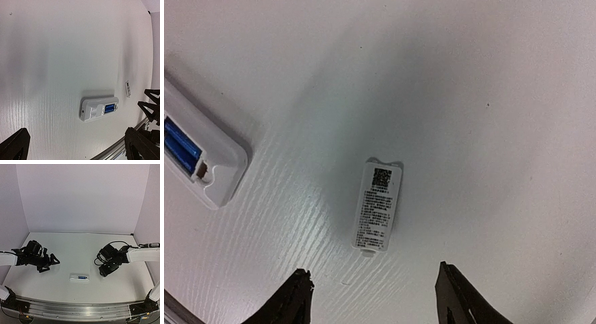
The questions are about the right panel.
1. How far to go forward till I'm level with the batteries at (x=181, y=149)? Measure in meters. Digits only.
0.053
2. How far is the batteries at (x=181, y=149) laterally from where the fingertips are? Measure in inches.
5.2 left
